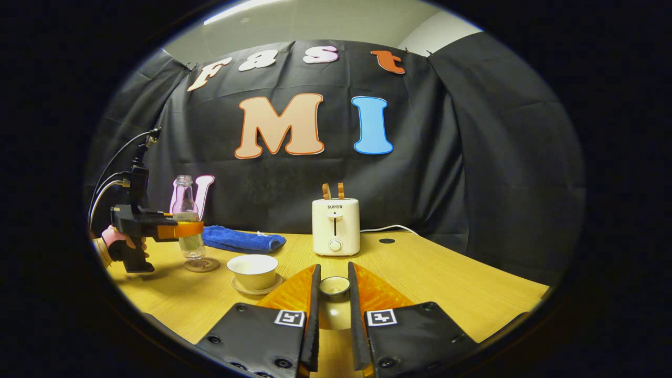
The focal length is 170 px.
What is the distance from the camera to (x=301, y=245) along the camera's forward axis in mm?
565

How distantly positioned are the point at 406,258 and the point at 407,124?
0.691 m

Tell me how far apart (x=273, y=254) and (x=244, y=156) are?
1.626 feet

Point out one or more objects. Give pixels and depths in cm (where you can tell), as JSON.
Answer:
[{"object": "white toaster", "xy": [336, 226], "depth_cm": 46.3}, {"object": "wooden table", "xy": [430, 278], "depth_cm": 26.9}, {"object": "blue cloth", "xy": [241, 240], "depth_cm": 45.7}, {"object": "bottle", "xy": [185, 202]}]

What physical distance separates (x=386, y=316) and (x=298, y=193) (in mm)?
703

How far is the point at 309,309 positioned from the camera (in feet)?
0.245

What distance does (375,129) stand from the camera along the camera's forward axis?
710 mm

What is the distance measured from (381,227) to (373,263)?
38.1 centimetres

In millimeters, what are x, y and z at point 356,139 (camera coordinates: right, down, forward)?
(90, -276, 716)

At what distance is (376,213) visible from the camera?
0.743m

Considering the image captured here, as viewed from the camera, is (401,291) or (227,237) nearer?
(401,291)

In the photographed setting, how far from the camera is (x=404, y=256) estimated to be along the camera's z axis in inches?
16.44

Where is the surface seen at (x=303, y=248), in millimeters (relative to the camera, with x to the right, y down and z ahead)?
(-112, 211, 539)

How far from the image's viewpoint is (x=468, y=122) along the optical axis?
58.0cm

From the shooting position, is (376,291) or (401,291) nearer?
(376,291)

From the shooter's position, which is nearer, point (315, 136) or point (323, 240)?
point (323, 240)

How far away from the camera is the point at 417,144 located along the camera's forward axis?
2.336ft

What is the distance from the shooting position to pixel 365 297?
8.8cm
